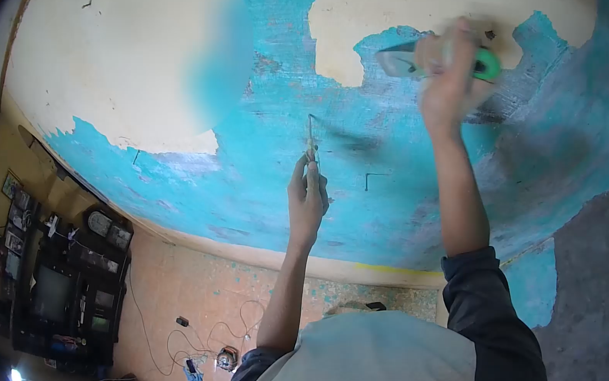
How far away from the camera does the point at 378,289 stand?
192.4cm

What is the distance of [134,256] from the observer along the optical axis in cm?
227.1

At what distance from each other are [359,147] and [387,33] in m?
0.25

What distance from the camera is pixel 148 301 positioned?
1.93m

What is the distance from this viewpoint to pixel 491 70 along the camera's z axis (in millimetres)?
129

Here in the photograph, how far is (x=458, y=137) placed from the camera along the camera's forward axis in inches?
8.29

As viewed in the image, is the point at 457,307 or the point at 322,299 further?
the point at 322,299

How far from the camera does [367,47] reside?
10.68 inches

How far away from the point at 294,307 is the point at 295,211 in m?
0.18

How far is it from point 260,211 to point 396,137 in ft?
2.05

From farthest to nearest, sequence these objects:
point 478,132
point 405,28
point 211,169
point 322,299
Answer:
point 322,299 → point 211,169 → point 478,132 → point 405,28

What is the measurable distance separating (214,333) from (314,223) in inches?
82.15

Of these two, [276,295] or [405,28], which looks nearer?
[405,28]

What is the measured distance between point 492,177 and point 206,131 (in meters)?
0.68

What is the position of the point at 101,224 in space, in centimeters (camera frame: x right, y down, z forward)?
(-232.6, 38.2, 194.1)

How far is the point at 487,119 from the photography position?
11.98 inches

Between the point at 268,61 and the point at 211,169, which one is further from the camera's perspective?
the point at 211,169

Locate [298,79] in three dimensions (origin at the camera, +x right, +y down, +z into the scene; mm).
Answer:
(-12, -176, 348)

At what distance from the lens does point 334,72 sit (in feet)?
1.06

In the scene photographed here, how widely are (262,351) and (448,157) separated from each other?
0.42 meters

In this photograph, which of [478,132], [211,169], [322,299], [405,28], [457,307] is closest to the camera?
[405,28]

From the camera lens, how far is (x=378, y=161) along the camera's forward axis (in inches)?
19.25

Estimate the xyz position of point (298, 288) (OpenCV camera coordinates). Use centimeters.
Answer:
(-1.3, 17.1, 39.3)
